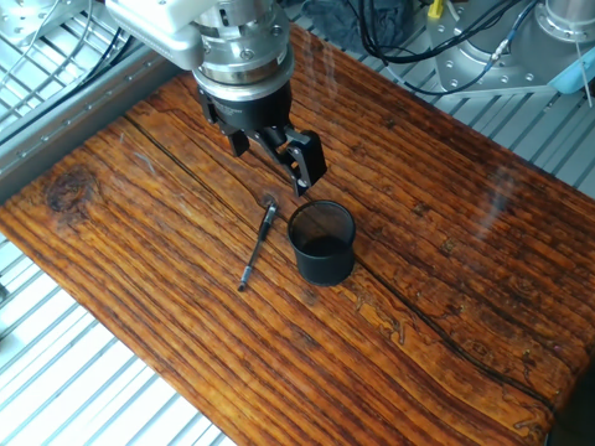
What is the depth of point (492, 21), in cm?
92.7
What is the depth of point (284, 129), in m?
0.550
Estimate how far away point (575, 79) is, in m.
0.866
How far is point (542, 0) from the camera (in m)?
0.853
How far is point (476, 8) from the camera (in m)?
0.937
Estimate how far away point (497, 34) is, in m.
0.933
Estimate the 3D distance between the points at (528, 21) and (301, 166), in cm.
51.9
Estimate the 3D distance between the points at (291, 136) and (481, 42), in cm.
55.5
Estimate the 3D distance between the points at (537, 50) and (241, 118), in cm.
54.7
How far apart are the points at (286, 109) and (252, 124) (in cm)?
3.7
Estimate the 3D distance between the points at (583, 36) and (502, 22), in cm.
14.3
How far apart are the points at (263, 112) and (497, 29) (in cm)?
55.1
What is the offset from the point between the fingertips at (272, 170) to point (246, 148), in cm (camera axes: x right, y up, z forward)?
-3.2, 2.7, 1.3
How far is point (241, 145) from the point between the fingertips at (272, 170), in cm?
4.6
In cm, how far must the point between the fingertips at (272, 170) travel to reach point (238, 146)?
4.6
